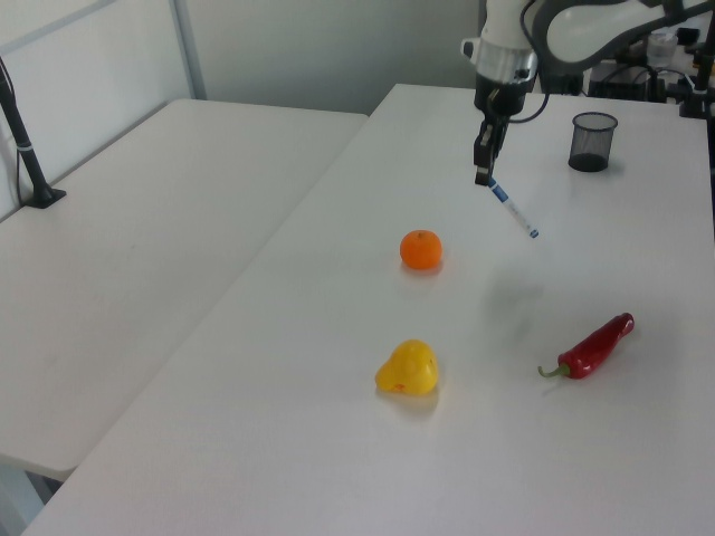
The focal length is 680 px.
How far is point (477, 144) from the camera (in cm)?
101.7
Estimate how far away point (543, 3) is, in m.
0.913
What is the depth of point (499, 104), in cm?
99.8
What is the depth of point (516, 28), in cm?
92.8
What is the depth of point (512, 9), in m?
0.912
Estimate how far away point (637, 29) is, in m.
0.810
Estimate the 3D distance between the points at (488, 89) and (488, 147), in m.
0.084
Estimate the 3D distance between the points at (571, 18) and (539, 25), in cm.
4.4
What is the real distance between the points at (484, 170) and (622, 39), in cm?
31.2
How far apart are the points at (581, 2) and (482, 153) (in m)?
0.274
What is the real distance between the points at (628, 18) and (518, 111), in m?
0.233
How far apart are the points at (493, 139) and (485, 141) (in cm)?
2.7
